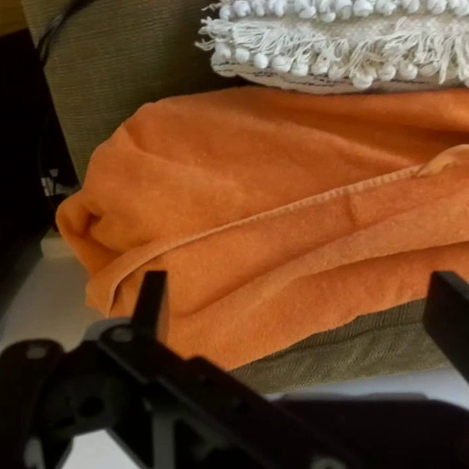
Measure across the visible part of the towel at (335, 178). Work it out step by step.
True span ≈ 21.6 cm
Endpoints: (335, 96), (337, 327)
Span in the image = sqrt((337 - 335)^2 + (327 - 96)^2) = 231 px
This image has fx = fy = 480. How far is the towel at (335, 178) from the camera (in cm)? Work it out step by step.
Depth = focal length * true span / span in the image = 480 * 21.6 / 231 = 44.9 cm
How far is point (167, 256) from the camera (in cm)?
45.5
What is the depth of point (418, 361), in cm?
53.2
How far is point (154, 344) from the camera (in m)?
0.11
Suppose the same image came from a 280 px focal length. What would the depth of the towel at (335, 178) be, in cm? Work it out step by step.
Depth = focal length * true span / span in the image = 280 * 21.6 / 231 = 26.2 cm
